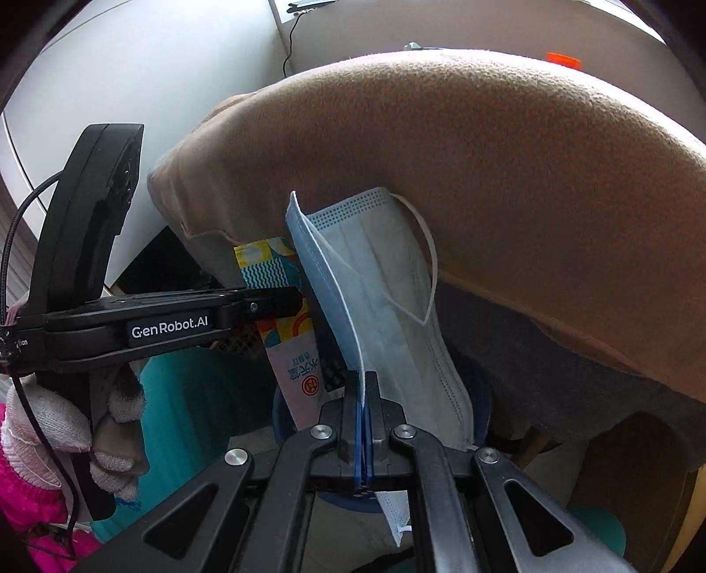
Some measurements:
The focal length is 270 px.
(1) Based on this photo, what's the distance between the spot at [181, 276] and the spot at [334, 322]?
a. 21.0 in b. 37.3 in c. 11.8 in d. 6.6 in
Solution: a.
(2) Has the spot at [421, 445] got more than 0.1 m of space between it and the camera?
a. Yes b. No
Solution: b.
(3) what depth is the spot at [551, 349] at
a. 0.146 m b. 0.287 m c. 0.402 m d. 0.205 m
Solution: a.
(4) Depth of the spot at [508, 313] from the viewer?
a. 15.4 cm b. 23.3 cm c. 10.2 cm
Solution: a.
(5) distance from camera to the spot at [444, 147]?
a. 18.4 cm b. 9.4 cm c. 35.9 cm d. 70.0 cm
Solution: b.
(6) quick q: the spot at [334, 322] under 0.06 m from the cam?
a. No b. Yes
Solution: a.
